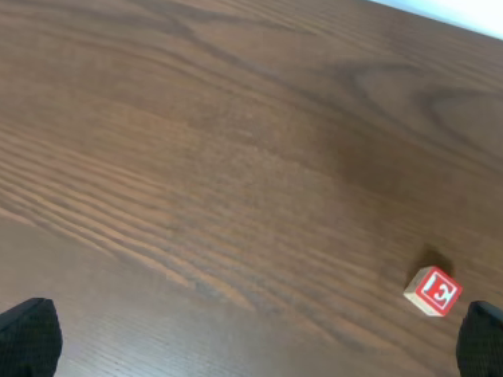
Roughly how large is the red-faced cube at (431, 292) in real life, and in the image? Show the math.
True size ~ 3.6 cm
Edges: (419, 308), (446, 275)
Apparent size = sqrt((446 - 419)**2 + (308 - 275)**2) = 43 px
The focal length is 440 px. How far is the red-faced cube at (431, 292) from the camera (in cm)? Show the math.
Depth = focal length * true size / apparent size = 440 * 3.6 / 43 = 36.8 cm
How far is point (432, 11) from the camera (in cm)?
48.4
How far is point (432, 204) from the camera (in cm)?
41.4
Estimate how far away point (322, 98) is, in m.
0.45
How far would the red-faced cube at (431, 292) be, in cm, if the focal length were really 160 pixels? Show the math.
Depth = focal length * true size / apparent size = 160 * 3.6 / 43 = 13.4 cm
